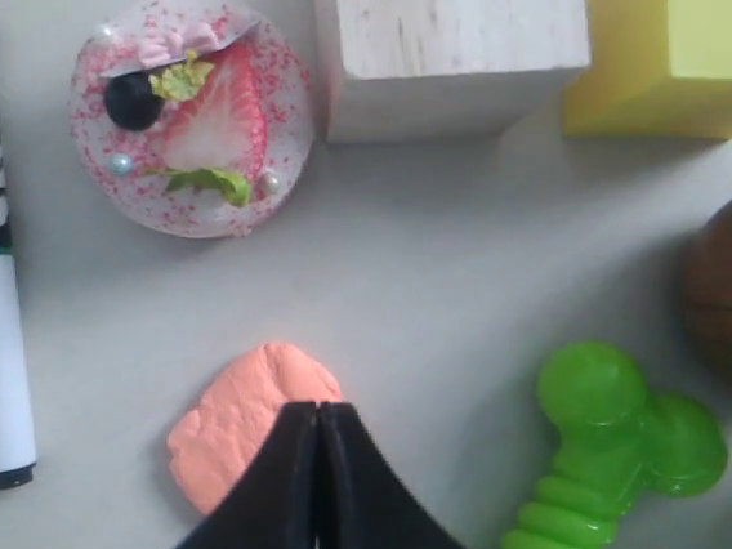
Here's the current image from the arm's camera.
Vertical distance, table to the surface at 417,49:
59 mm
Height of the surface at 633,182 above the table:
0 mm
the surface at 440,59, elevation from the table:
59 mm
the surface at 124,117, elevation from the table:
44 mm
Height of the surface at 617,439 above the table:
25 mm
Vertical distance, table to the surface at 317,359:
0 mm
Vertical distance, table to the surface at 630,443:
26 mm
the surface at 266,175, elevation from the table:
41 mm
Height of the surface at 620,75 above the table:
38 mm
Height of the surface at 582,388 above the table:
23 mm
